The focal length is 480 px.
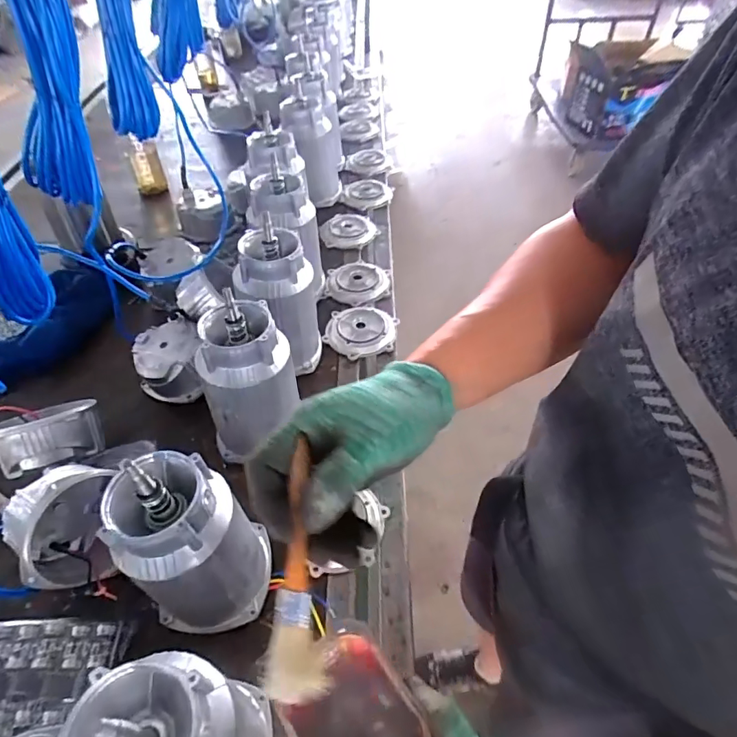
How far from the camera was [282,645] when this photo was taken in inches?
11.38

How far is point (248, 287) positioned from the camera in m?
0.683

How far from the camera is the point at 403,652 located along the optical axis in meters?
0.535

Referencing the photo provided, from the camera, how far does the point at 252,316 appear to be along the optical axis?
0.626 metres

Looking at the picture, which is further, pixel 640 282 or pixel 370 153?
pixel 370 153

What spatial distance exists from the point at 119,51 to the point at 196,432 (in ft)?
1.901

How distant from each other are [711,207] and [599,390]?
0.115m

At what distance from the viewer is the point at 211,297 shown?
79.6 centimetres

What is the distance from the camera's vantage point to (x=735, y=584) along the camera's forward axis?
0.212m

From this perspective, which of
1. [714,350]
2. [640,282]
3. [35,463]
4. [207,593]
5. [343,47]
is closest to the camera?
[714,350]

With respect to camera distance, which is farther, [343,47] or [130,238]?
[343,47]

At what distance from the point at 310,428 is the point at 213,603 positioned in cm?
36.3

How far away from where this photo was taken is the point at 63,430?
0.659 metres

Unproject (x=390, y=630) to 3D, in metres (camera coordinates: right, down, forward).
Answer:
(0.024, 0.297, 0.545)

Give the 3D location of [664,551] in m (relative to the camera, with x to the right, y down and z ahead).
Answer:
(0.153, 0.095, 0.251)

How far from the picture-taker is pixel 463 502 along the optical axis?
145.5 centimetres

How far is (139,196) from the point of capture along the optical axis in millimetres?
1245

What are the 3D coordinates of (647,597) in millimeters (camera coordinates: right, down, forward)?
(150, 124, 261)

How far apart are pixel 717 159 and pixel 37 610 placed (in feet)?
2.520

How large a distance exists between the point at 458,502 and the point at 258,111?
140.1cm

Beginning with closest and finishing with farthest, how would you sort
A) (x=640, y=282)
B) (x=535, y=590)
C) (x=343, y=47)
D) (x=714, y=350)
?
(x=714, y=350) < (x=640, y=282) < (x=535, y=590) < (x=343, y=47)

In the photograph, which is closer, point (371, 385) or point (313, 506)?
point (313, 506)

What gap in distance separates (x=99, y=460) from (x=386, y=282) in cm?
58.4
